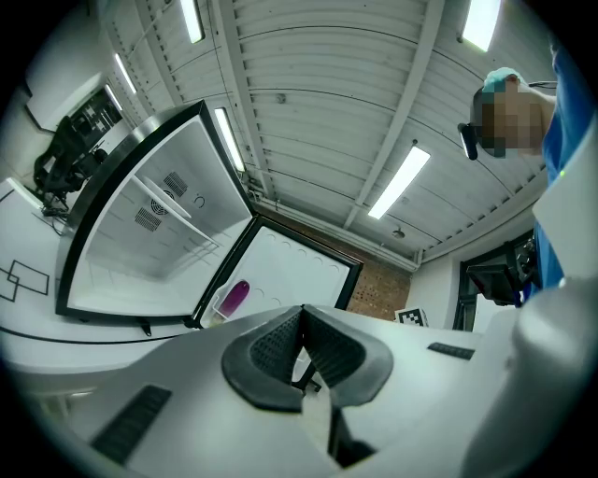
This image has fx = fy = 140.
Q: How far off is the surface at column 203, row 326 from whoever took this picture? Tell me briefly.
A: About 32.4 cm from the camera.
Q: How far off is the surface at column 193, row 214 from whoever took this picture? Tell me briefly.
A: About 47.7 cm from the camera.
Q: How far off is the surface at column 188, row 234 from whoever took this picture? Tell me briefly.
A: About 47.2 cm from the camera.
Q: How far off is the surface at column 391, row 309 from whoever took this picture? Tell me briefly.
A: About 247.3 cm from the camera.
Q: How far off is the surface at column 173, row 266 from whoever took this picture? Tell me briefly.
A: About 42.5 cm from the camera.
Q: How far off is the surface at column 391, row 214 from whoever took this picture? Tell me briefly.
A: About 219.9 cm from the camera.
